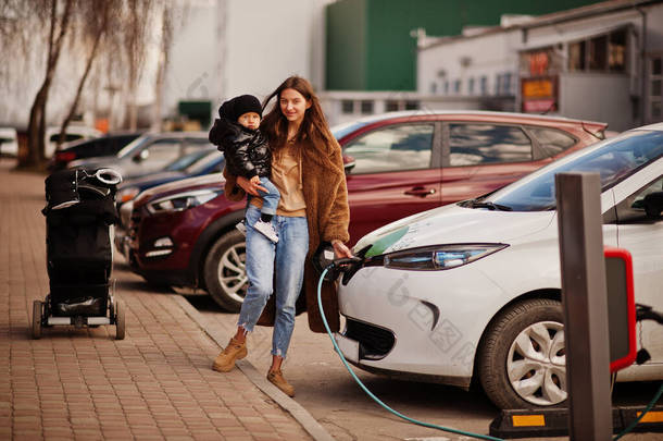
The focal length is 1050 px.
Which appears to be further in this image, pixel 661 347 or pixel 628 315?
pixel 661 347

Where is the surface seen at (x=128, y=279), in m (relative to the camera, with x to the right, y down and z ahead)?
(-2.29, 0.66, 11.87)

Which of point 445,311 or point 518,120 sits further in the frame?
point 518,120

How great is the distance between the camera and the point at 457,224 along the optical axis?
634cm

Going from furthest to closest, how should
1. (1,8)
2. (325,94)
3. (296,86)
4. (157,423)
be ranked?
(325,94), (1,8), (296,86), (157,423)

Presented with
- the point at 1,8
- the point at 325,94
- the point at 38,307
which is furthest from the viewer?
the point at 325,94

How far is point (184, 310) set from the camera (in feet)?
30.8

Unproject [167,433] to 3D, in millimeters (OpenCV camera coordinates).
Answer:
(-825, 1075, 5297)

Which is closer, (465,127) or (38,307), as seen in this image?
(38,307)

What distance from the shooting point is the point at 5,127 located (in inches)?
3086

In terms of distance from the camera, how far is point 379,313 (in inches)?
241

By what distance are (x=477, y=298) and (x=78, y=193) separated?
3.28 meters

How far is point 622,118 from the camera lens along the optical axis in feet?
120

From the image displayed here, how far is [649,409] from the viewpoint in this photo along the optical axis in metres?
5.71

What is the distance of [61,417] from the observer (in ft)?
18.1

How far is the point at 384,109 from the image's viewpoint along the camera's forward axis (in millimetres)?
57531

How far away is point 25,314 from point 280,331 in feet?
10.5

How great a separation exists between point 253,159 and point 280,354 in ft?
4.10

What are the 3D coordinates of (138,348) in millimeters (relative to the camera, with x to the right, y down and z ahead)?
(-1385, 921, 7539)

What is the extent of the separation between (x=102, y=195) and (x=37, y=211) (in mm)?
15053

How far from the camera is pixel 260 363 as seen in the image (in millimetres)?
7742

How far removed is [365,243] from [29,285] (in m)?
5.25

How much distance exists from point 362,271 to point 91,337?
8.73 ft
